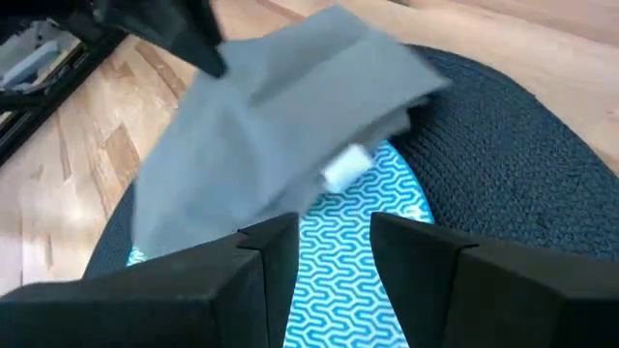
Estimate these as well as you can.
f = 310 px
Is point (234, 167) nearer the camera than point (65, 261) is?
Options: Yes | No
Yes
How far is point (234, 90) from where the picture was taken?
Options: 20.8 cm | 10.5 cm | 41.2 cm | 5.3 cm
20.8 cm
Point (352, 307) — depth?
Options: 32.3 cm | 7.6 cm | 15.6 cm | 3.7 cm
15.6 cm
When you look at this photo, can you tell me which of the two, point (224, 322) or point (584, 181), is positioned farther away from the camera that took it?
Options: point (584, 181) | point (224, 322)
point (584, 181)
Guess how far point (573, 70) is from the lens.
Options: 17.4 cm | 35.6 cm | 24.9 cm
17.4 cm
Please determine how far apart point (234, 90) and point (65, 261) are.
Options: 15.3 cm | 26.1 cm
26.1 cm
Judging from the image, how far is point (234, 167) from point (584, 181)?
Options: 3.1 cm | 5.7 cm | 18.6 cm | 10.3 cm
18.6 cm
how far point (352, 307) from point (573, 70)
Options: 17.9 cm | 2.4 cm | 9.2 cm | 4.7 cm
17.9 cm
